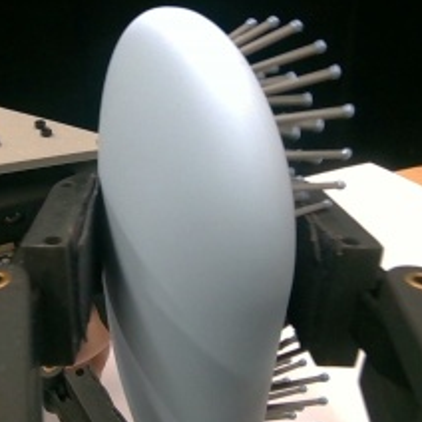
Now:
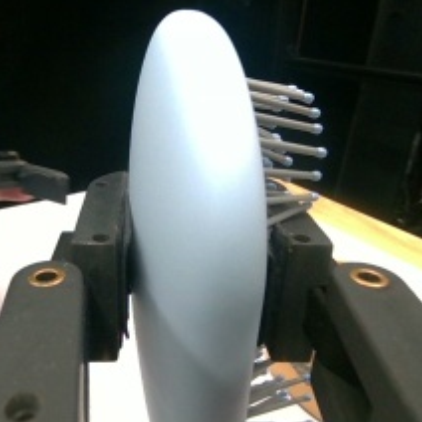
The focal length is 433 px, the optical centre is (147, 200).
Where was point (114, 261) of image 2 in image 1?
on the gripper
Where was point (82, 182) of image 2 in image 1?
hidden
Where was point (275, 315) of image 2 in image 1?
on the gripper
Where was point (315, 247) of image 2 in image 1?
on the gripper
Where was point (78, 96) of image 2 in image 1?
hidden
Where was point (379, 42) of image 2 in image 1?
out of view
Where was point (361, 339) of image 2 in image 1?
on the gripper
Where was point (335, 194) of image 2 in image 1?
out of view
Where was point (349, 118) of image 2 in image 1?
out of view
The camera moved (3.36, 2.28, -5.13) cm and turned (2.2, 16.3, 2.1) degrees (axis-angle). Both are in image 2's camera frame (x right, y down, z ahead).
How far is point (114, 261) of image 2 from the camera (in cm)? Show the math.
In image 1: it moves with the camera, so can't triangulate
Estimated depth ~ 8.1 cm
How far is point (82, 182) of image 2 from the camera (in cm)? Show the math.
In image 1: hidden, so can't triangulate
Estimated depth ~ 132.6 cm
